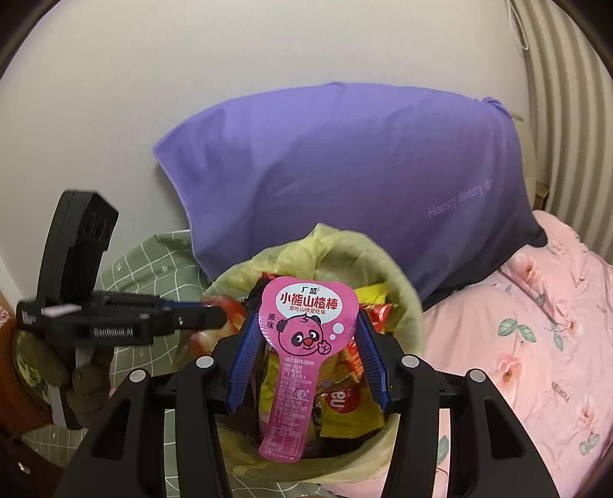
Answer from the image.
The surface at x=215, y=313 or the surface at x=487, y=131, farther from camera? Tell me briefly. The surface at x=487, y=131, I'd say.
quick q: the surface at x=377, y=347 farther from cam than the surface at x=270, y=168? Reply YES or NO. NO.
Identify the one closer to the camera: the surface at x=115, y=243 or the surface at x=191, y=150. Answer in a sentence. The surface at x=191, y=150 is the nearer one.
Distance of the surface at x=132, y=169 from the lens? Answer in a sentence. It's roughly 323 mm from the lens.
